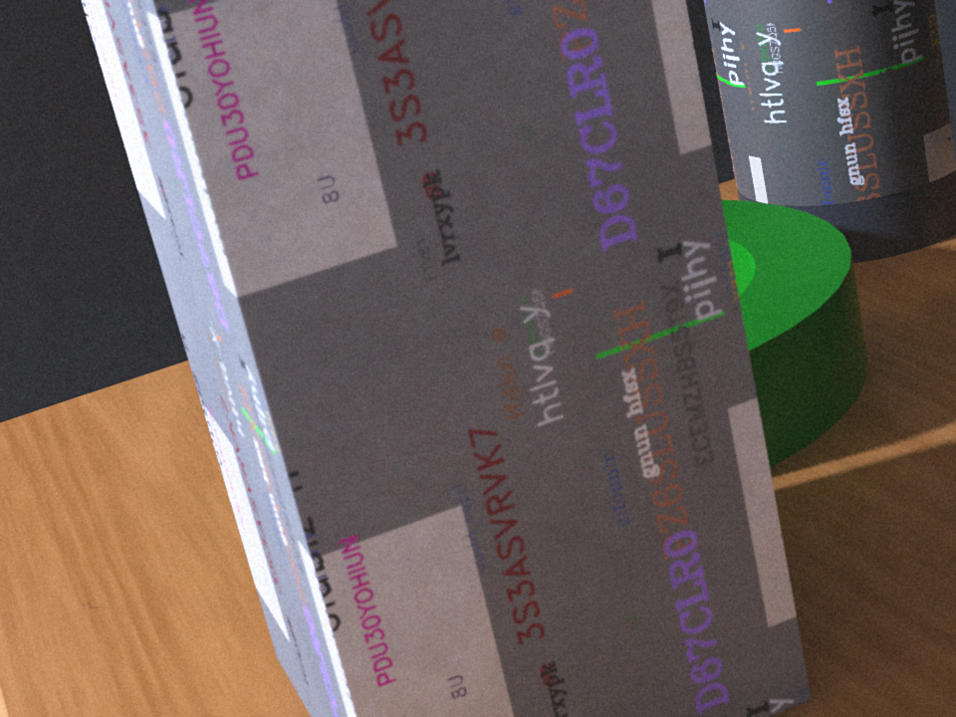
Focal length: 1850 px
the surface at (x=136, y=18) range from camera (centimetres) = 23
depth to the surface at (x=342, y=465) (centimetres) = 24
shallower of the surface at (x=732, y=96) and the surface at (x=362, y=161) = surface at (x=362, y=161)
depth of the surface at (x=578, y=33) (centimetres) = 23
the surface at (x=436, y=211) distance from viewpoint (centimetres) = 23
